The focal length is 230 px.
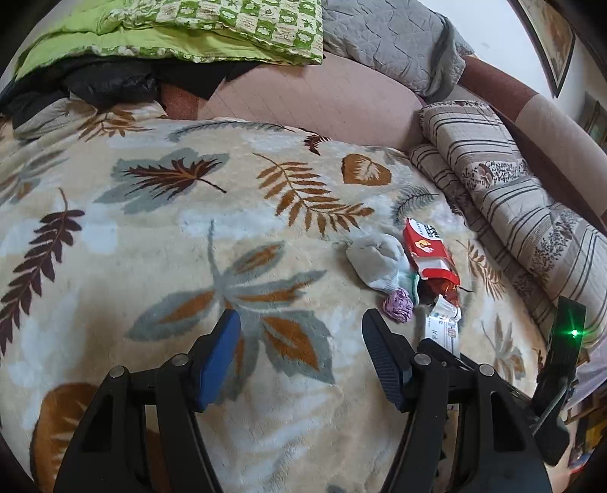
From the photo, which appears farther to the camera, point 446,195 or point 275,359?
point 446,195

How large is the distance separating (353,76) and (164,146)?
0.460m

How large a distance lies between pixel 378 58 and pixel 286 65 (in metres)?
0.324

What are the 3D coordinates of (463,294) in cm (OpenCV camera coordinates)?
(23.7, 6.1, 28.0)

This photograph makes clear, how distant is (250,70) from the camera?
34.9 cm

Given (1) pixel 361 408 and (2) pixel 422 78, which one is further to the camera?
(2) pixel 422 78

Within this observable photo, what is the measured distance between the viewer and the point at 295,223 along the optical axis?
0.813ft

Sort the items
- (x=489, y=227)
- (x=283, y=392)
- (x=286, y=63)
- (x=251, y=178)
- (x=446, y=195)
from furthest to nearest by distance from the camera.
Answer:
(x=446, y=195), (x=489, y=227), (x=286, y=63), (x=251, y=178), (x=283, y=392)

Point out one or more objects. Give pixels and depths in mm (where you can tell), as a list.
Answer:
- red wrapper (426, 250): 247 mm
- green patterned quilt (189, 34)
- rolled striped blanket (511, 197)
- pale sock (374, 261): 209 mm
- crumpled purple wad (398, 305): 205 mm
- leaf-patterned blanket (151, 227): 178 mm

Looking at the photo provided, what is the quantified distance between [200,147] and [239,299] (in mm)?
237

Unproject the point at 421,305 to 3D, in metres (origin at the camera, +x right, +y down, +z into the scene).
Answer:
(0.136, 0.060, 0.237)

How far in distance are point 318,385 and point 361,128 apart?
55.8 centimetres

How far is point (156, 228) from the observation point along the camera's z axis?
0.589 feet

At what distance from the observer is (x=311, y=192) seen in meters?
0.296

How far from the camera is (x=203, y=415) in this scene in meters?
0.109

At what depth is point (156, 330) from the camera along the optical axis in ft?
0.434

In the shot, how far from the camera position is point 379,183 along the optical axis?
39.5 cm

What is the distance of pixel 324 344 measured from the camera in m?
0.174
